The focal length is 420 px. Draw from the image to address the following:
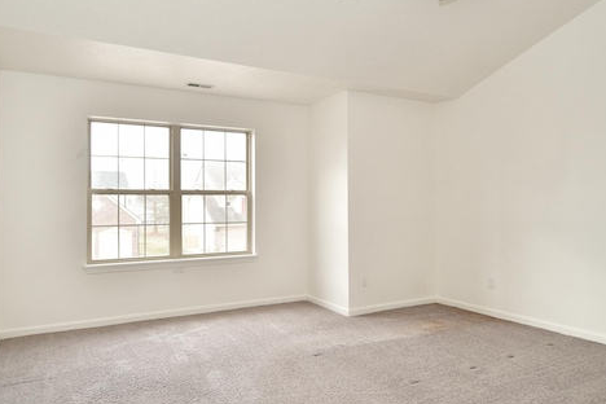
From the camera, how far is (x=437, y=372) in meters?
3.06

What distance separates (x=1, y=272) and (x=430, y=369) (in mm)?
3735

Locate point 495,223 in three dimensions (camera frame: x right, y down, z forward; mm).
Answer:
(2073, 233, 4602)

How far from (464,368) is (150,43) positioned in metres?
3.43

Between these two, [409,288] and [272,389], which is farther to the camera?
[409,288]

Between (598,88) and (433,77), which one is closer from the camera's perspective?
(598,88)

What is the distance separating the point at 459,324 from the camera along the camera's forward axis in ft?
14.1

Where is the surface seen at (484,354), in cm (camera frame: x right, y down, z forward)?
(147, 123, 344)

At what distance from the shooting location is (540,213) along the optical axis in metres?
4.20

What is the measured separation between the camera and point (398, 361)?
3275 mm

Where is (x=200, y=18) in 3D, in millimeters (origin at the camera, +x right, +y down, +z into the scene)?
(-781, -1385, 3201)

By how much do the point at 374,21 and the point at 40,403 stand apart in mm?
3676

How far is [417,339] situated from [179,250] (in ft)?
8.51

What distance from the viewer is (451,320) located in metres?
4.42

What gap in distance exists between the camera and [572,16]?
3.93m

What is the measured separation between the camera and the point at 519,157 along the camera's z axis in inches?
172

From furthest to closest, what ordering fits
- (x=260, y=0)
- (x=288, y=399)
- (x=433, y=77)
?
1. (x=433, y=77)
2. (x=260, y=0)
3. (x=288, y=399)

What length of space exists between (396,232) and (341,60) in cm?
208

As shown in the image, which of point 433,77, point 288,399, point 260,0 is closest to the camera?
point 288,399

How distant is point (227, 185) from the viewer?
16.1ft

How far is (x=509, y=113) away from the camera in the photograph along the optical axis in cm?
447

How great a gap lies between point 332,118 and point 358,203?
1038mm

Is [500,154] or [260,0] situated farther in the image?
[500,154]
